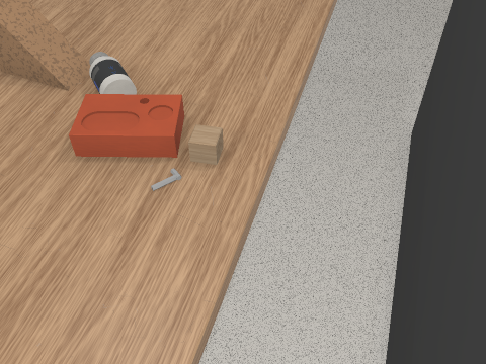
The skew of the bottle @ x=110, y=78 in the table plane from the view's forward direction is 28 degrees.
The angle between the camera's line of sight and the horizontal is 46 degrees.
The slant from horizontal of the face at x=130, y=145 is 90 degrees.
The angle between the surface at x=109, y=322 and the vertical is 90 degrees.
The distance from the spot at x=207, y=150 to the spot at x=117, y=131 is 11 centimetres.
